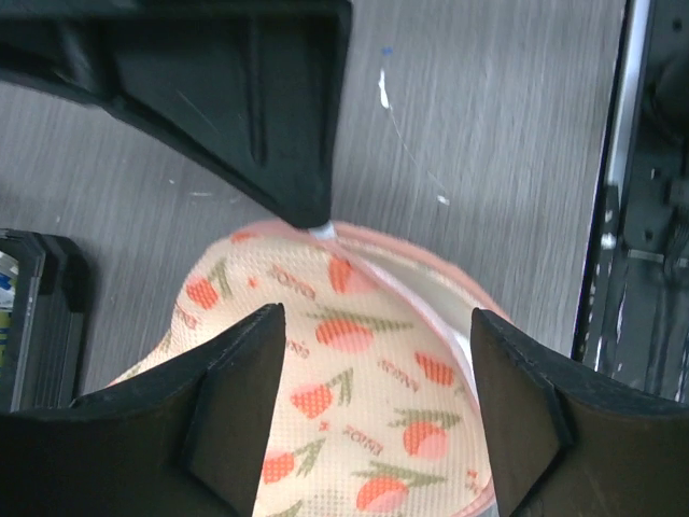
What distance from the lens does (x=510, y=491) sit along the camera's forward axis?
0.100m

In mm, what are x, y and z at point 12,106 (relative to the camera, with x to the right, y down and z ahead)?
(-255, -118, 380)

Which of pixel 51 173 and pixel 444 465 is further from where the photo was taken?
pixel 51 173

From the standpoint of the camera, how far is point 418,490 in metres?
0.233

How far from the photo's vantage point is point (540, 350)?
10.1 centimetres

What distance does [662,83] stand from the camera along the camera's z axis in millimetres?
271

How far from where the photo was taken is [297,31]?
0.124 meters

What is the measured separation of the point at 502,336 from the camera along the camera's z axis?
0.365ft

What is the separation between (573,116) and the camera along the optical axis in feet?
0.974

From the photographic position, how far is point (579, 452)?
0.065 meters

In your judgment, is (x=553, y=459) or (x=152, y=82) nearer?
(x=553, y=459)

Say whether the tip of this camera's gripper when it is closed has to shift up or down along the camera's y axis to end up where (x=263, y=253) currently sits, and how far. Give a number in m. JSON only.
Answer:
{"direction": "up", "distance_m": 0.021}

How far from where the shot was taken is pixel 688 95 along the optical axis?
245mm

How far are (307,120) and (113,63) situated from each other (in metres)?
0.051

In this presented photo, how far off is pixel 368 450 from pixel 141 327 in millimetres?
189

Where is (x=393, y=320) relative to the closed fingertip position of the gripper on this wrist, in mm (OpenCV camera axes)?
(10, 7, 45)

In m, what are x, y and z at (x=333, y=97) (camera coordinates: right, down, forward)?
(-0.003, -0.046, 0.135)

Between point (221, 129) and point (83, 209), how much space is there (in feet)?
0.890

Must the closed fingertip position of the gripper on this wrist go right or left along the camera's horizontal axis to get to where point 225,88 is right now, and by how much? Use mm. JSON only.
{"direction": "left", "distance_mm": 42}

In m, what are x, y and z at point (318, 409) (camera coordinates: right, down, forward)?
(-0.013, 0.076, 0.234)

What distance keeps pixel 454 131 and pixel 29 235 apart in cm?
27.4

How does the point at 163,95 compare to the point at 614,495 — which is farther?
the point at 163,95

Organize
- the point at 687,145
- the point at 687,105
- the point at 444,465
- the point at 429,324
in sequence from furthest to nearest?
the point at 687,145
the point at 687,105
the point at 444,465
the point at 429,324

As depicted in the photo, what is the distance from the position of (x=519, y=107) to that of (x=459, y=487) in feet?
0.780

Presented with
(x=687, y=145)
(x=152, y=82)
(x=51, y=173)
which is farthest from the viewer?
(x=51, y=173)

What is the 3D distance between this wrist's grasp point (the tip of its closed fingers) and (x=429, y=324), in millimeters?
46

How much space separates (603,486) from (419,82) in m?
0.303
